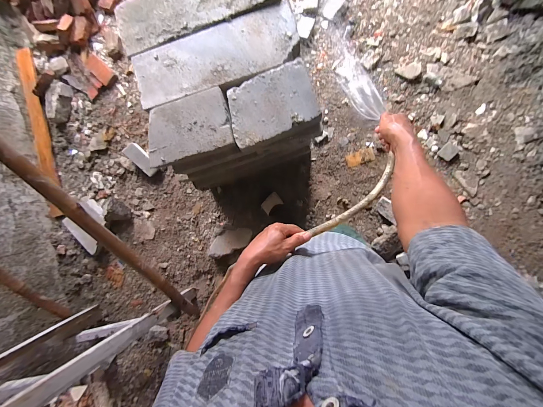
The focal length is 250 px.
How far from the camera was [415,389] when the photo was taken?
0.165 metres

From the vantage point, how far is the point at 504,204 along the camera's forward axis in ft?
3.711

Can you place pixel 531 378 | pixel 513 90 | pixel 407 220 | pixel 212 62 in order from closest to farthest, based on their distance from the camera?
pixel 531 378 < pixel 407 220 < pixel 212 62 < pixel 513 90

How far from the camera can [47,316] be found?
1.402 m

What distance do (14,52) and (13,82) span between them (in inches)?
8.36

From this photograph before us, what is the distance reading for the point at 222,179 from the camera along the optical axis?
1.253 metres

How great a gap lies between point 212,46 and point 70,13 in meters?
1.226

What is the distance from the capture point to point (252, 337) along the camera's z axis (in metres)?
0.251

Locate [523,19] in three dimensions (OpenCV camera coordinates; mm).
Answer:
(1154, -844, 1133)

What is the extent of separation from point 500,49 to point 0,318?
2695mm

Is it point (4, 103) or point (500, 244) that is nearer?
point (500, 244)

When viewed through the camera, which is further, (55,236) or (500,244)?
(55,236)

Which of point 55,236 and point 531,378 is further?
point 55,236

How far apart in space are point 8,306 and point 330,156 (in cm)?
179.4

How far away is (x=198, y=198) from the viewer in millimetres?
1397

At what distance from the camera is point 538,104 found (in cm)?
110.5

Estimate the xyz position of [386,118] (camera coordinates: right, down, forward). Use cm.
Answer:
(23.8, -17.6, 51.1)

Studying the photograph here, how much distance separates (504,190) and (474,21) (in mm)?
793

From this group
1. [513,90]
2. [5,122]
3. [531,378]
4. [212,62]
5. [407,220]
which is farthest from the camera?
[5,122]

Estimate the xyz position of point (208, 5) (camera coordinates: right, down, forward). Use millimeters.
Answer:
(-214, -667, 832)

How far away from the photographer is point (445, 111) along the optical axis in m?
1.168

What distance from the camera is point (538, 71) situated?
110.7 cm

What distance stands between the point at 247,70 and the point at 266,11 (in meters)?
0.194
